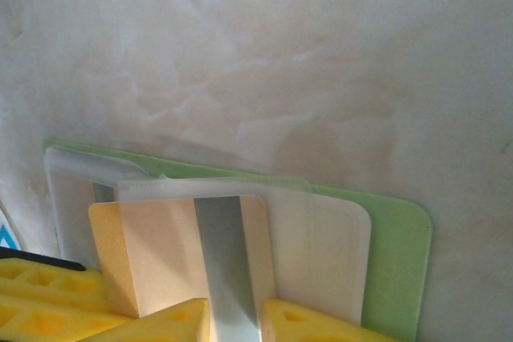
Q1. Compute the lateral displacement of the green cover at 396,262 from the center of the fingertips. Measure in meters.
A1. From here, 0.032 m to the right.

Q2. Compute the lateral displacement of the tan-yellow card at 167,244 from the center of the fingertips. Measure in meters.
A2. From here, 0.020 m to the left.

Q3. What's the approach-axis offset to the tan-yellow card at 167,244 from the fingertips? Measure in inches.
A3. About 0.4 in along the axis.

